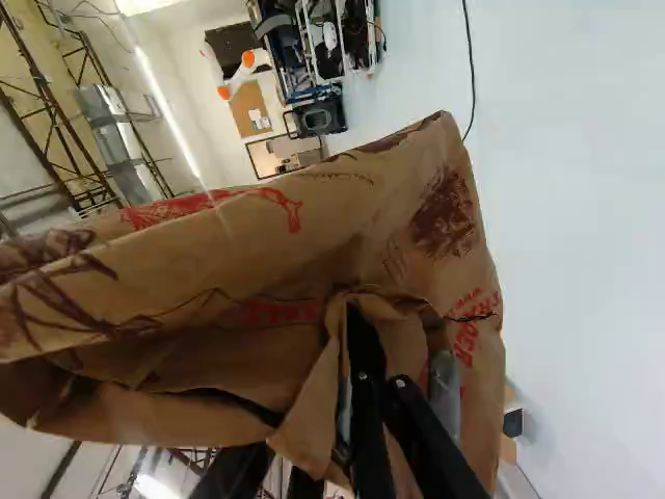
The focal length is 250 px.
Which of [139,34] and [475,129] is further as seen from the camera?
[139,34]

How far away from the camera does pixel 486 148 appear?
1173 mm

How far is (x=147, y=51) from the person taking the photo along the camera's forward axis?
17.051 feet

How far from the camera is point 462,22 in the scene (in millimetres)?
1100

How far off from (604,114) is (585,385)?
991 mm

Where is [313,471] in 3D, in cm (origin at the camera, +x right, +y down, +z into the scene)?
(-1.0, 7.1, 8.2)

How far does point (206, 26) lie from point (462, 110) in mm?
6877

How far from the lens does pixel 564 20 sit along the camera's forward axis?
70.1 centimetres

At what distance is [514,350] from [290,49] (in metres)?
4.70

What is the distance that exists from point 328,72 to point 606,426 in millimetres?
2822

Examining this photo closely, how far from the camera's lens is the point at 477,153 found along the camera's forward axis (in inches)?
48.94

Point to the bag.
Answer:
(416, 250)

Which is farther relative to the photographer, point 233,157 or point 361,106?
point 233,157

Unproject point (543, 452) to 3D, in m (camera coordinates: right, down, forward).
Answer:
(1.110, 1.056, 1.314)

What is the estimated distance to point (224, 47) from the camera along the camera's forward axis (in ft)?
17.99

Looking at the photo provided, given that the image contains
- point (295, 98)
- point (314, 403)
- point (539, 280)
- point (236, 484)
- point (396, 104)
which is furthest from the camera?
point (295, 98)

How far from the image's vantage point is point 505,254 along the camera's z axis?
1240 millimetres

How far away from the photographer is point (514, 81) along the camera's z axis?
0.93 meters
